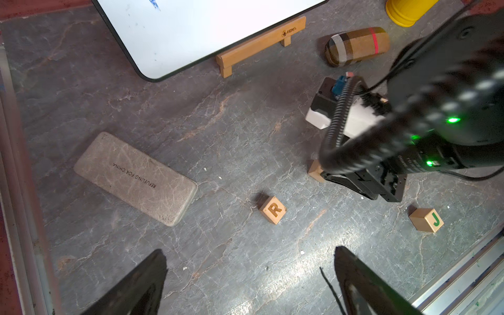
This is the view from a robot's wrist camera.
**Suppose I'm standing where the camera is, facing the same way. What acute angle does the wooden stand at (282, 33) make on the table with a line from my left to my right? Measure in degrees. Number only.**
33

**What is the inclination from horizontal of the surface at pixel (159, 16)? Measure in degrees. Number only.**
67

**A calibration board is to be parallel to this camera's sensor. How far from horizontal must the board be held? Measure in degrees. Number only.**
17

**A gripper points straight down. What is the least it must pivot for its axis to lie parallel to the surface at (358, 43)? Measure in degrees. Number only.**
76

